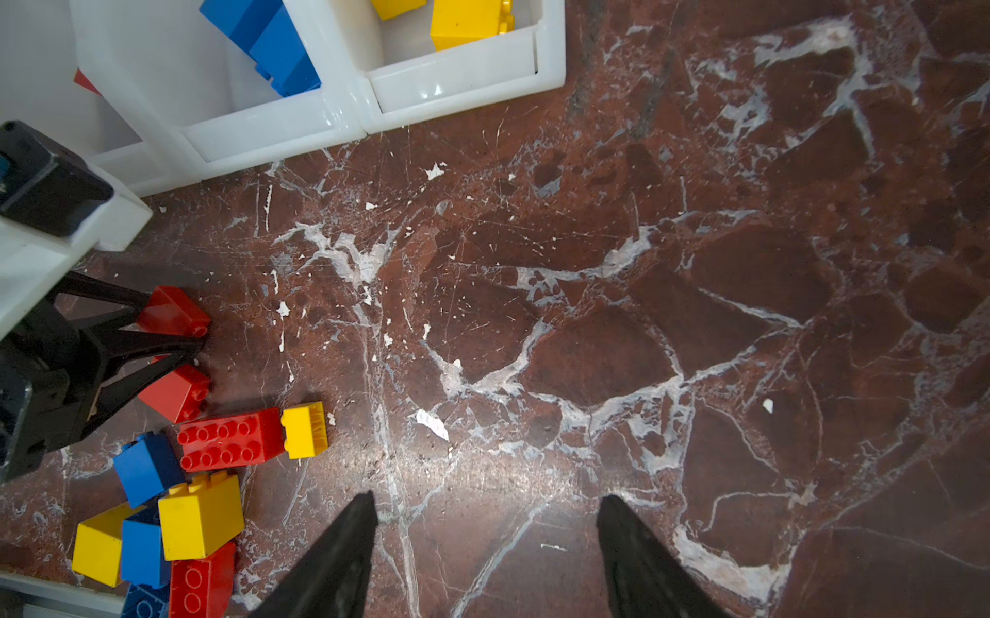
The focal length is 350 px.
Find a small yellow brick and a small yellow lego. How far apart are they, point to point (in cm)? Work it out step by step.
Small yellow brick: at (304, 423), depth ≈ 23.3 cm
Small yellow lego: at (201, 511), depth ≈ 22.9 cm
Offset across the image ≈ 8.5 cm
Depth offset = 23.3 - 22.9 = 0.4 cm
Straight-line distance = √(offset across the image² + depth offset²) = √(8.5² + 0.4²) = 8.5 cm
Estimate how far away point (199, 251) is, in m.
0.265
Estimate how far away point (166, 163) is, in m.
0.221
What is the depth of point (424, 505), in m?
0.236
